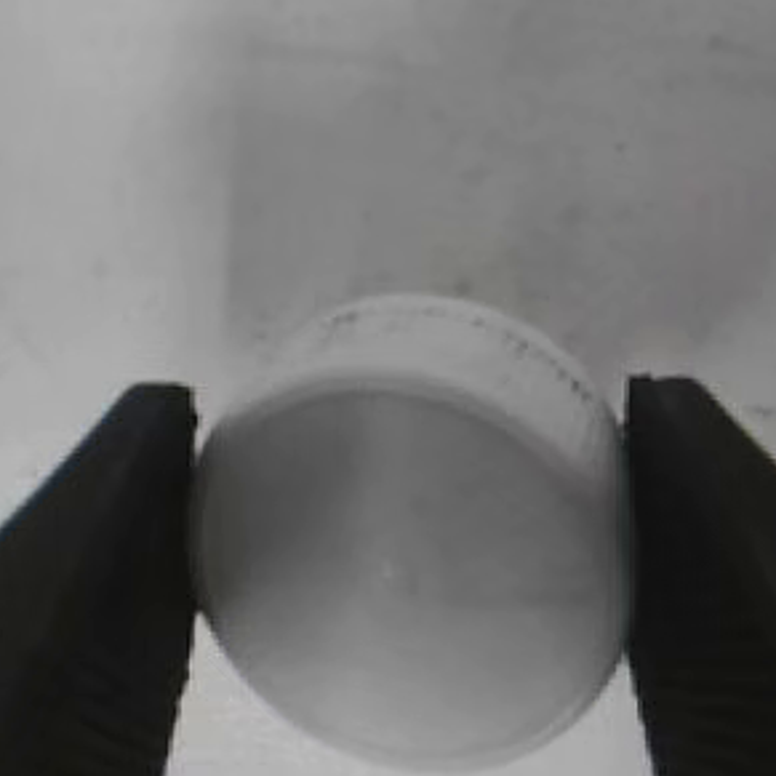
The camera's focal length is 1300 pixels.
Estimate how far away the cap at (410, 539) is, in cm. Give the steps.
Actual size ≈ 4.2 cm
Endpoints: (410, 294), (410, 769)
Size in pixels = 769 - 294 = 475 px
Depth = focal length × actual size / size in pixels = 1300 × 4.2 / 475 = 11.5 cm
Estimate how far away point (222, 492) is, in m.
0.114
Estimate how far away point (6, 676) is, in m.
0.074
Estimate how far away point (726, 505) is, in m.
0.093
